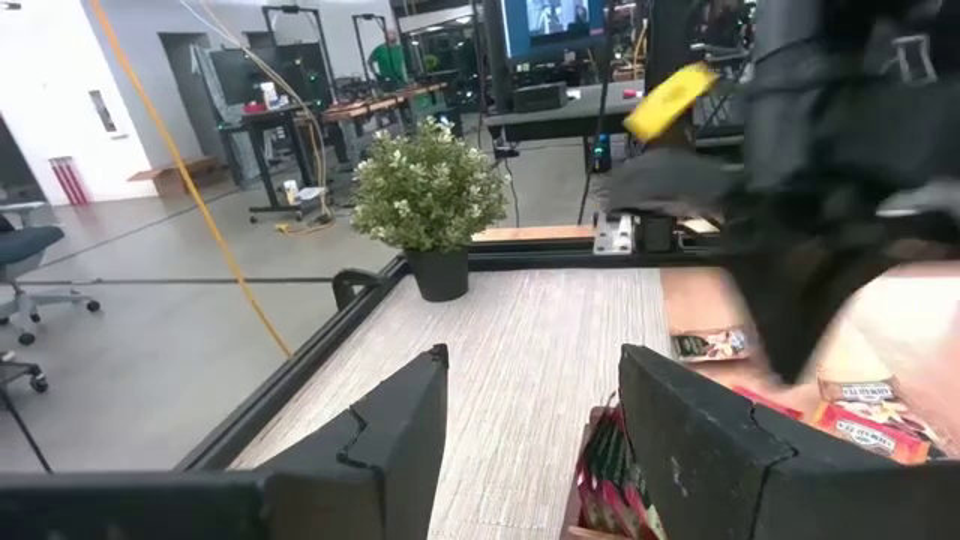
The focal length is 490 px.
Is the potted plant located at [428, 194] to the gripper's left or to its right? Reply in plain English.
To bring the tool in line with the potted plant located at [428, 194], nudge it left.
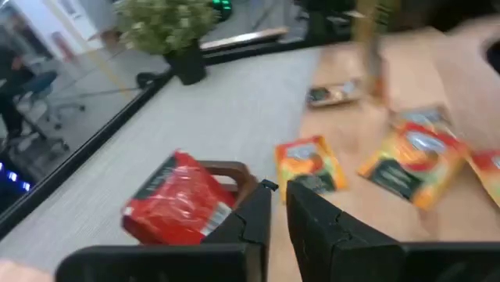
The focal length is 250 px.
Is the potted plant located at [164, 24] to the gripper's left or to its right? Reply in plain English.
To bring the tool in line with the potted plant located at [164, 24], nudge it left.
